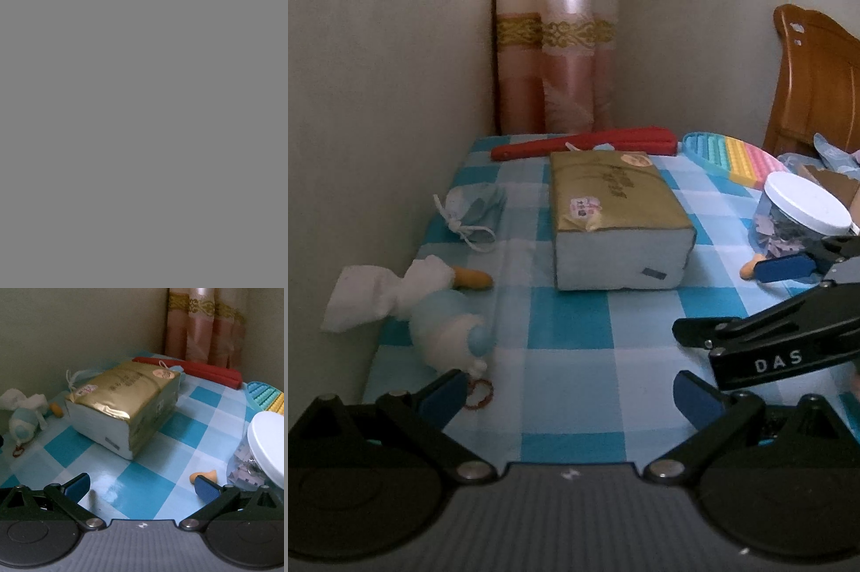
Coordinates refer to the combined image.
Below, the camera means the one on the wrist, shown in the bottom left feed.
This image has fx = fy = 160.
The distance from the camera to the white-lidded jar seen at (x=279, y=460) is 9.2 cm.
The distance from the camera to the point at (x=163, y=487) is 15.3 cm.
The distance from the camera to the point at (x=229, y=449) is 18.7 cm.
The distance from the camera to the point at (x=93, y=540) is 4.4 cm.
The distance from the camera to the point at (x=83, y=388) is 17.5 cm.
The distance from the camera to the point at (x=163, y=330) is 51.5 cm.
